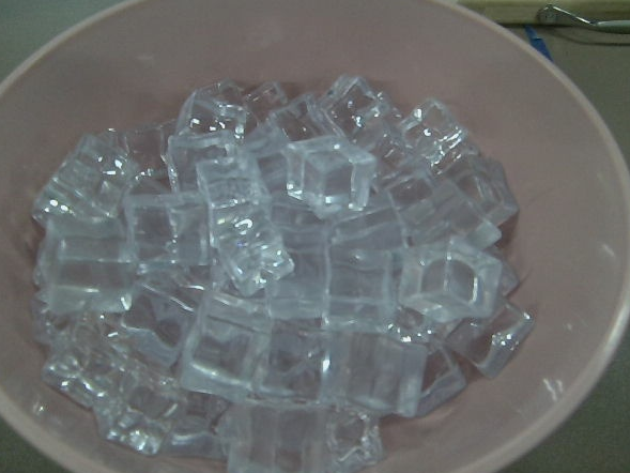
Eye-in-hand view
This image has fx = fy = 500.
Prompt: I need the actual distance from the surface at column 353, row 196 to the surface at column 279, row 413, not the on-screen one. Roughly is fine.
Response: roughly 0.08m

Prompt: How far away from the viewer does the surface at column 279, row 413 sit? Roughly is fine.
Response: roughly 0.15m

Prompt: Give me the direct distance from the surface at column 448, row 106 to the surface at column 154, row 25. Roughly is fine.
Response: roughly 0.13m

Prompt: Is the surface at column 140, row 84 nearer than 0.1m to the camera or not? (yes/no)
Response: no

